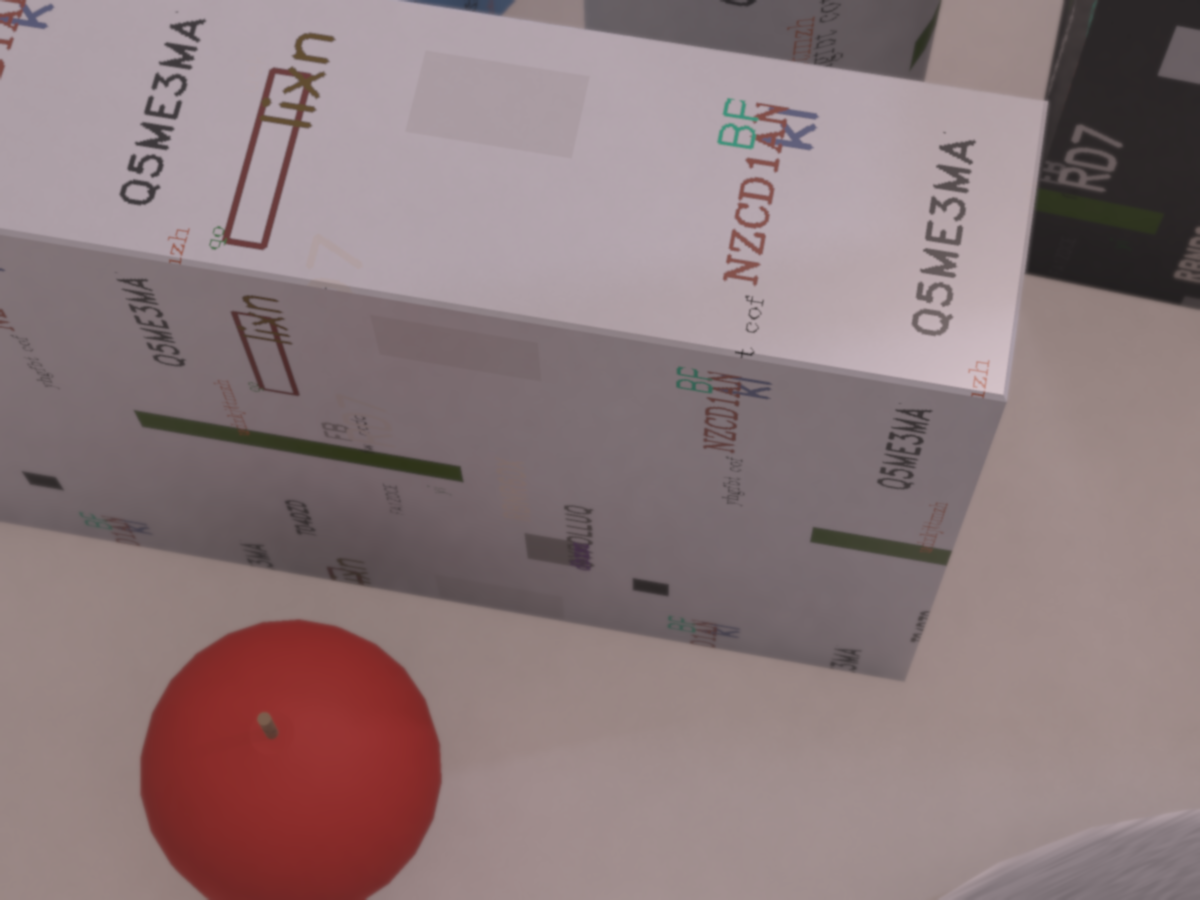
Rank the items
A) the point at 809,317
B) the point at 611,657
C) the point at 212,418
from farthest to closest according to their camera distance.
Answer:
the point at 611,657
the point at 212,418
the point at 809,317

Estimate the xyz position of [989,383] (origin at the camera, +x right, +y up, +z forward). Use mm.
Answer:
(61, 10, 368)

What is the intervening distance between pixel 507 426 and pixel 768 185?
2.67 inches

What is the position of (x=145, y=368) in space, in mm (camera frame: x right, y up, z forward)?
(-81, 15, 424)

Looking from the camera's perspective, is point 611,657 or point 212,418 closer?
point 212,418

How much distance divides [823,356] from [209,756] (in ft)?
0.509

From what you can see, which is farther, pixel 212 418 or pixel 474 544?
pixel 474 544

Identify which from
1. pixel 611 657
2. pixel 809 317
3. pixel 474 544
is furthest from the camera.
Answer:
pixel 611 657

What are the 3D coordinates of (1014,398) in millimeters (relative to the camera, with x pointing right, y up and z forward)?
(94, 12, 535)

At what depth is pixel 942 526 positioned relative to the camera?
42.1 cm

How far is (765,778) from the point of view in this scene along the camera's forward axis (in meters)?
0.503

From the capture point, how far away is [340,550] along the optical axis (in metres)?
0.500

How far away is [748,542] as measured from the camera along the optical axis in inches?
17.64

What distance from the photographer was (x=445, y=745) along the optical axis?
507 millimetres

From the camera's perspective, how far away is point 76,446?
47.0cm

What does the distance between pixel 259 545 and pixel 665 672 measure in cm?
9.2

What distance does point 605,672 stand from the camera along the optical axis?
1.682ft

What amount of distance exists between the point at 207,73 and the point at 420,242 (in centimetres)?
4.8

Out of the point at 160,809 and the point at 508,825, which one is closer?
the point at 160,809

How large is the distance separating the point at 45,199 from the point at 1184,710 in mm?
267

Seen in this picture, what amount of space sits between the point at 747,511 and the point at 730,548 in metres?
0.022

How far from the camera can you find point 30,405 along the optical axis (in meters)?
0.453

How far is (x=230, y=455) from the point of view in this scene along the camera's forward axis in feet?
1.502
